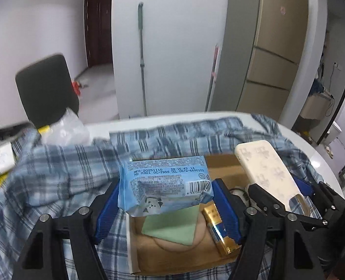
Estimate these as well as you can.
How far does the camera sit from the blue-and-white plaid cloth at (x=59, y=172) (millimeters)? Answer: 196mm.
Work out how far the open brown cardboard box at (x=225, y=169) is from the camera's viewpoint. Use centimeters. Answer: 29.4cm.
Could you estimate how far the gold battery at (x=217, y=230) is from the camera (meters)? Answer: 0.183m.
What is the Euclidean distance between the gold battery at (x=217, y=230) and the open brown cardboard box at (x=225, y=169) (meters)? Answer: 0.138m.
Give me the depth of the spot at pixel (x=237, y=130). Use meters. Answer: 0.371m.
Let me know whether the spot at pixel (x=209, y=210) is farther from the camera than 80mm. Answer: Yes.
